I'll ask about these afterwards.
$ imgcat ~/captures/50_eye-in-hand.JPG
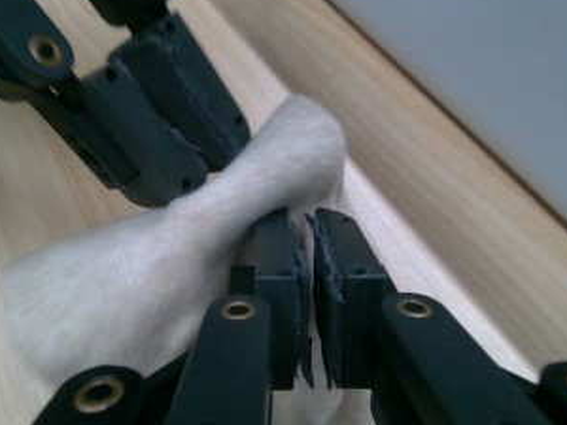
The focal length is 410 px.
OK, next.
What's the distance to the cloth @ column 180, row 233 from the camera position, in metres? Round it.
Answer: Approx. 0.07 m
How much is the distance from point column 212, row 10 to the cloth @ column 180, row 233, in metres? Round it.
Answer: Approx. 0.15 m
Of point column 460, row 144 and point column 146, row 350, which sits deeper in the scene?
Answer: Point column 460, row 144
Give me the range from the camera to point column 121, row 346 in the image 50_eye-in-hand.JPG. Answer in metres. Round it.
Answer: Approx. 0.07 m
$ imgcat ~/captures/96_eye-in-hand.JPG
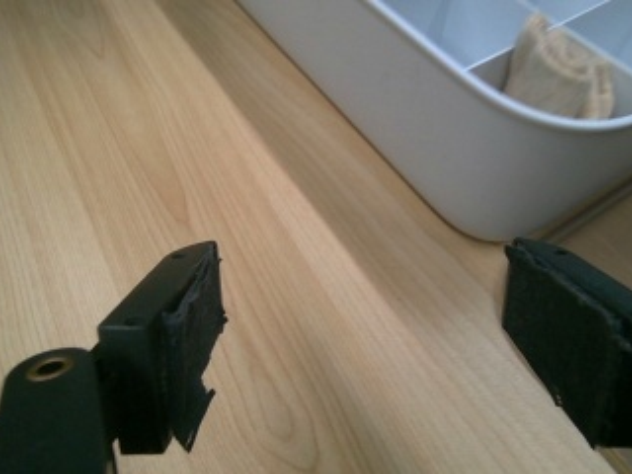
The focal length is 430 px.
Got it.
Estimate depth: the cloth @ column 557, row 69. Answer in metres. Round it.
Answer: Approx. 0.17 m
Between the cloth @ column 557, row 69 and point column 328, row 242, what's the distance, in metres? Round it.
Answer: Approx. 0.12 m
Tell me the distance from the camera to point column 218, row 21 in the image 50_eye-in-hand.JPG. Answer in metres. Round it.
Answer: Approx. 0.19 m
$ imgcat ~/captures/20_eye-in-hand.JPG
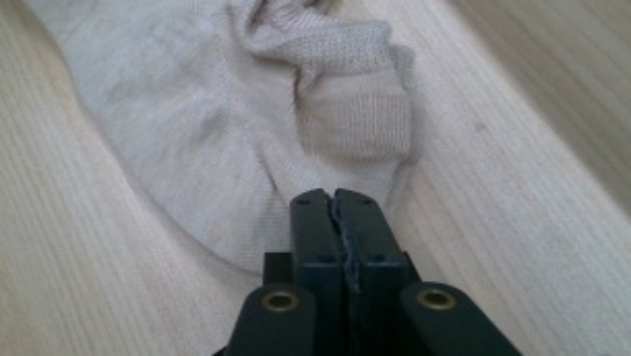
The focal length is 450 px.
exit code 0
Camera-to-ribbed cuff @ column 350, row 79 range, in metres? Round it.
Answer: Approx. 0.11 m
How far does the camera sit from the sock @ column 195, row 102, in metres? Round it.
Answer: Approx. 0.12 m
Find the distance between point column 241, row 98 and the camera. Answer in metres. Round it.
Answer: Approx. 0.12 m
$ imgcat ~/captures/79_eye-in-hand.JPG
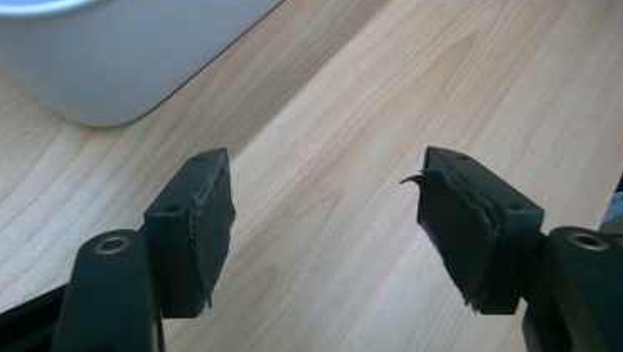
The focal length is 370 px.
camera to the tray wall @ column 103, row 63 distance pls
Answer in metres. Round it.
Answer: Approx. 0.13 m
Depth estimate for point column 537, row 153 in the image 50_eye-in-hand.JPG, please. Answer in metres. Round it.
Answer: Approx. 0.14 m
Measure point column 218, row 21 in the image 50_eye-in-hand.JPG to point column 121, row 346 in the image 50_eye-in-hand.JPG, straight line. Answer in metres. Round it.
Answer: Approx. 0.16 m
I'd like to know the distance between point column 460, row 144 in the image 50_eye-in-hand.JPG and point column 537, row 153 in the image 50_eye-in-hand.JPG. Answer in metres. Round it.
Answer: Approx. 0.03 m
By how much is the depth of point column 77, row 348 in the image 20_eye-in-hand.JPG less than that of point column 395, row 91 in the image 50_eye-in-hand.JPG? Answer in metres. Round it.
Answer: 0.05 m
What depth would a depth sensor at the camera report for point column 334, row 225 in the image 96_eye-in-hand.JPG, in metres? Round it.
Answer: Approx. 0.20 m
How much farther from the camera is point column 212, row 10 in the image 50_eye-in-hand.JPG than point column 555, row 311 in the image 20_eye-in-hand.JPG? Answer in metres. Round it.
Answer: 0.07 m
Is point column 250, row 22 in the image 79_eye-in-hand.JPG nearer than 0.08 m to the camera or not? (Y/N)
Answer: N
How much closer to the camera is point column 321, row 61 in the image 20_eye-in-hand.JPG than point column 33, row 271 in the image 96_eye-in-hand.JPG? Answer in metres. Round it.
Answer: 0.08 m
